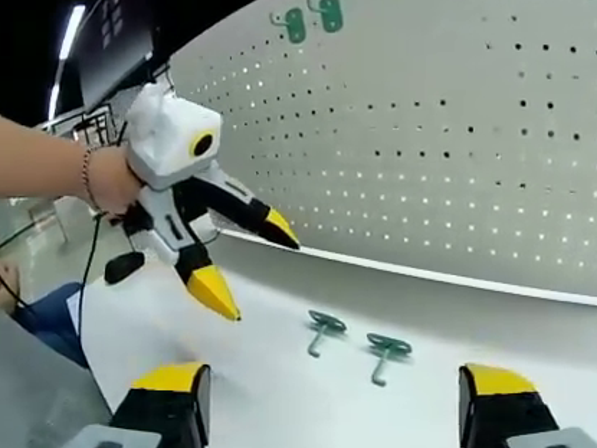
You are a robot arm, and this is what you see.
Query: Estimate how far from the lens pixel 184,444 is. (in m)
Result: 0.063 m
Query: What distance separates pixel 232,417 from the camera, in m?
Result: 0.228 m
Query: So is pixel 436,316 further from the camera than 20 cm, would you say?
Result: yes
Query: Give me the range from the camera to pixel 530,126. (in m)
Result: 0.198 m
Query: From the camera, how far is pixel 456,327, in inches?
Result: 10.2 in
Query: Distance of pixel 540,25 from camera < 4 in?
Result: no
